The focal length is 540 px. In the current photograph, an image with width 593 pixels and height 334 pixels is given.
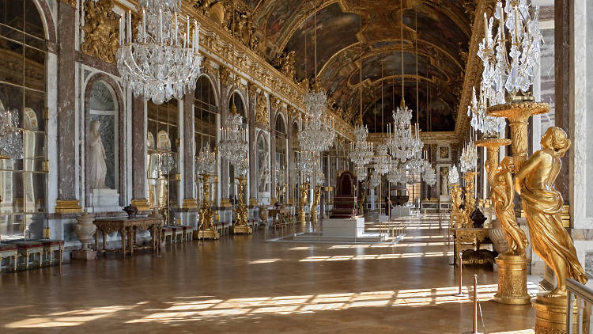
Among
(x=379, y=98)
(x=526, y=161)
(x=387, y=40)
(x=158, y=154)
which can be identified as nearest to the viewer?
(x=526, y=161)

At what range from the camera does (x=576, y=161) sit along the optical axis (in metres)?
6.09

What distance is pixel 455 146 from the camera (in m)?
46.0

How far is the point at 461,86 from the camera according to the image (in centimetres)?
3070

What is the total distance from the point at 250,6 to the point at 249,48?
1.57 meters

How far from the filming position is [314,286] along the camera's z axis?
25.8 ft

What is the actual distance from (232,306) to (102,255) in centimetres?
632

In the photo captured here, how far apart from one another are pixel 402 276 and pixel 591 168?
12.1 feet

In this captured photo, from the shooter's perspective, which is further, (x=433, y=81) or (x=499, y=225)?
(x=433, y=81)

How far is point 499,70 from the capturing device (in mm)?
5434

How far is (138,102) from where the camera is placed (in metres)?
13.7

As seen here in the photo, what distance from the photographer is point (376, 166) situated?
28375mm

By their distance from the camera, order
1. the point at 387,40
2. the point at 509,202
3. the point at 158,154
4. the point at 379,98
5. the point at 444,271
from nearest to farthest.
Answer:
1. the point at 509,202
2. the point at 444,271
3. the point at 158,154
4. the point at 387,40
5. the point at 379,98

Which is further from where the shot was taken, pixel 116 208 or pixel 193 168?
pixel 193 168

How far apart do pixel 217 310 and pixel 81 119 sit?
7.12 meters

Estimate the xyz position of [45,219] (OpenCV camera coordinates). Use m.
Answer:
(-4.96, 1.04, 10.70)

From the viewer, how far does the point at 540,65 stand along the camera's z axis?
29.1ft

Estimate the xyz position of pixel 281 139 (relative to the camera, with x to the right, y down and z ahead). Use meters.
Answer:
(-0.72, -1.35, 26.70)

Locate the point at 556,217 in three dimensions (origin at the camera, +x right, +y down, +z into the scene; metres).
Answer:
(2.30, 0.44, 4.79)

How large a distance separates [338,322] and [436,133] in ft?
138

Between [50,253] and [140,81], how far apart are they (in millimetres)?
4247

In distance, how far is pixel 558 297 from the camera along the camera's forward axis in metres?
4.74

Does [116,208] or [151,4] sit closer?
[151,4]
